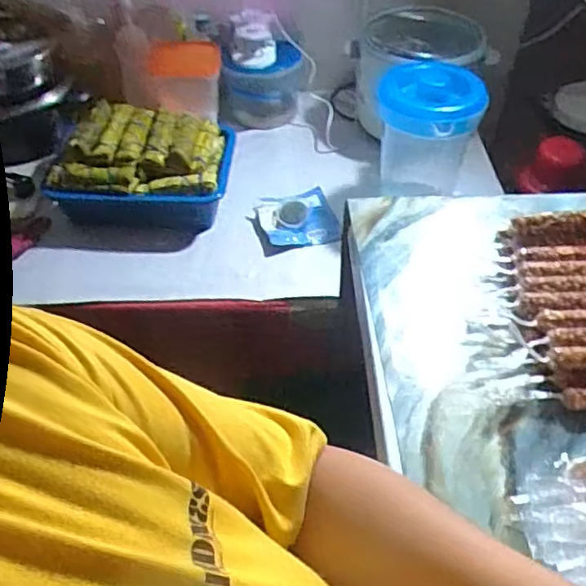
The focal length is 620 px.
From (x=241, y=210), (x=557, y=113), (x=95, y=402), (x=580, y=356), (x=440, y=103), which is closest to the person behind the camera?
(x=95, y=402)

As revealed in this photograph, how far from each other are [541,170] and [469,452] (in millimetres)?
822

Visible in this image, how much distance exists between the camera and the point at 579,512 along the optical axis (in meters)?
0.47

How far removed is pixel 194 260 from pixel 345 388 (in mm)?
326

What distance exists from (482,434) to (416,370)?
0.10m

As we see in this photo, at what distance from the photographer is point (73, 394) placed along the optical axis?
263 millimetres

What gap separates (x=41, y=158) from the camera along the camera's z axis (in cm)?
111.8

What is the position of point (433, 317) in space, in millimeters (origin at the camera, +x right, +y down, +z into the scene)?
(159, 28, 700)

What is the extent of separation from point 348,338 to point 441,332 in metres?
0.28

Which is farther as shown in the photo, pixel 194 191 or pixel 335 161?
pixel 335 161

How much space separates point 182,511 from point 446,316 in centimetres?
48.9

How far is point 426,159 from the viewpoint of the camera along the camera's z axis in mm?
1219

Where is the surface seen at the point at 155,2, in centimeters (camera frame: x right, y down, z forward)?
(-25.6, -54.1, 115.1)

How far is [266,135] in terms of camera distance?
4.069 feet

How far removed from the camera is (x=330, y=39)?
1.16 m

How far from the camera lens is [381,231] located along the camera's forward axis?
2.543 feet

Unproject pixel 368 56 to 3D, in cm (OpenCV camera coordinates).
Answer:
(14.1, -44.0, 115.3)

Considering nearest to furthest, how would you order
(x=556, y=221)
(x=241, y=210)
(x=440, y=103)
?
(x=556, y=221), (x=440, y=103), (x=241, y=210)

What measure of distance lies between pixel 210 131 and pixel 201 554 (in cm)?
91.2

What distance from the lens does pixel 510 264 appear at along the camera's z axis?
0.70 m

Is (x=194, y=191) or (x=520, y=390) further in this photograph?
(x=194, y=191)

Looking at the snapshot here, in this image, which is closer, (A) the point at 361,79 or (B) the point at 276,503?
(B) the point at 276,503

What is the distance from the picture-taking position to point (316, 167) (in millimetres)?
1203
